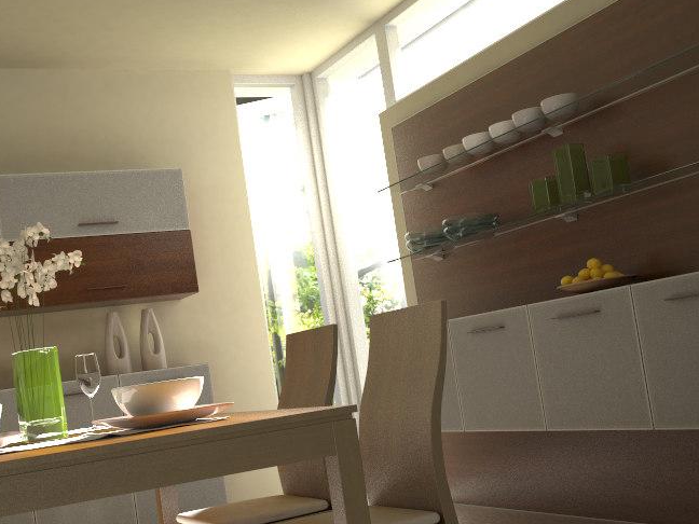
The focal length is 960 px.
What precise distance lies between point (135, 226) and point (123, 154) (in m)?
0.65

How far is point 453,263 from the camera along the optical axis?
539cm

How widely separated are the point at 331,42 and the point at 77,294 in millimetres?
2377

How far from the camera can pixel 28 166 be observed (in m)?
5.81

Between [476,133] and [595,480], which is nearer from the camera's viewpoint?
[595,480]

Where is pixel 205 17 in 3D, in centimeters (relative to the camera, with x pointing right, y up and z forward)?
(-84, 142, 561)

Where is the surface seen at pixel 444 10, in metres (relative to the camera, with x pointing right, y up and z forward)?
(0.53, 1.42, 5.57)

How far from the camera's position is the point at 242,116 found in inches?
264

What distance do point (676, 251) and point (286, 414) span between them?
249 cm

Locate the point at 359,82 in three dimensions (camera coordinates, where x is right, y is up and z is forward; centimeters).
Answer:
(6, 118, 642)

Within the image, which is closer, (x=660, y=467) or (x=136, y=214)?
(x=660, y=467)

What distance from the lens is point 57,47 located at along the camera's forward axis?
566cm

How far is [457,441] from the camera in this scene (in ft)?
18.0

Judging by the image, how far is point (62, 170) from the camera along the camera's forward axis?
5.91 m

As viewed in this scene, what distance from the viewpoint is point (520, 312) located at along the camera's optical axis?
14.4 feet

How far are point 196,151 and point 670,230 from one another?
333cm

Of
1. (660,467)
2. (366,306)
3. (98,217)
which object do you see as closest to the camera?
(660,467)

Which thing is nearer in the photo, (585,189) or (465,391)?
(585,189)

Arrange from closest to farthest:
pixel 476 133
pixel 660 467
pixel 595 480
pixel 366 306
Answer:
pixel 660 467 → pixel 595 480 → pixel 476 133 → pixel 366 306

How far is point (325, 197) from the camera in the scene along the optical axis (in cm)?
685

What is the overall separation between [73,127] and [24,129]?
1.03ft

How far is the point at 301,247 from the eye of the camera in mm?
6768

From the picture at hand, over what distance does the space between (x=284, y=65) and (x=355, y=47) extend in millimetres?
568
